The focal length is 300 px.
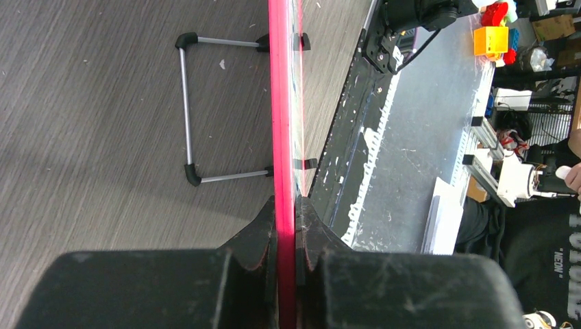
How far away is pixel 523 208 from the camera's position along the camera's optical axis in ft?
3.297

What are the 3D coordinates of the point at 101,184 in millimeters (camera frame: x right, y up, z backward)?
(-172, -16, -268)

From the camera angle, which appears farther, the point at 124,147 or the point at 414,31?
the point at 414,31

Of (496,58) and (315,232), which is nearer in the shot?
(315,232)

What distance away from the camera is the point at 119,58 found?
269 mm

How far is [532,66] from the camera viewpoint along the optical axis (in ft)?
8.236

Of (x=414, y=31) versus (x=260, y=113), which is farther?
(x=414, y=31)

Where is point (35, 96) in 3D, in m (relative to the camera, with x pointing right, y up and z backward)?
(-0.204, 0.056, -0.234)

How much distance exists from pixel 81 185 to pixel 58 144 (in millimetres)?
39

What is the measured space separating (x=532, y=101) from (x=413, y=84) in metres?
3.382

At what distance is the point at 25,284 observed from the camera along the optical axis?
0.240 metres

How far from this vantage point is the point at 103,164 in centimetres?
26.8

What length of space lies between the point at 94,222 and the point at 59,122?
3.61 inches

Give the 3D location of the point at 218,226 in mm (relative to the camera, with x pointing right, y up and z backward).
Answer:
(-84, -70, -347)

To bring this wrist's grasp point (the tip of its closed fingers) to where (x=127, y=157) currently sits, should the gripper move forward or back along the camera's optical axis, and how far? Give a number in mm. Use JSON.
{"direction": "forward", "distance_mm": 131}

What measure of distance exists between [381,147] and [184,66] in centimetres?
37.1

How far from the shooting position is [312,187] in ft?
1.447

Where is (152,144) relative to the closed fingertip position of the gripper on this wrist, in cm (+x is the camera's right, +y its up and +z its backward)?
(-13.5, 4.0, -14.4)

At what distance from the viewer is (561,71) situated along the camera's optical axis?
2.520m

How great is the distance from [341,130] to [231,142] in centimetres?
19.6

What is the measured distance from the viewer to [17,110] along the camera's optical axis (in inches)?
8.99

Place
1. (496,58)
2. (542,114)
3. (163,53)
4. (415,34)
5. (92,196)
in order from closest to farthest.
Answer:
(92,196), (163,53), (415,34), (496,58), (542,114)

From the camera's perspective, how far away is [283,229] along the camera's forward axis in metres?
0.093

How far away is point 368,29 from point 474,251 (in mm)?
928

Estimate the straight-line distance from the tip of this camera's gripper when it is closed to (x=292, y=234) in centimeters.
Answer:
5.7

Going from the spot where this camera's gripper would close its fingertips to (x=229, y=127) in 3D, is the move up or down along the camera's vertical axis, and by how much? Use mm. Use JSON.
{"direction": "up", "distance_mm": 63}

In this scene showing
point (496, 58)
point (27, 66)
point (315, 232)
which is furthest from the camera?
point (496, 58)
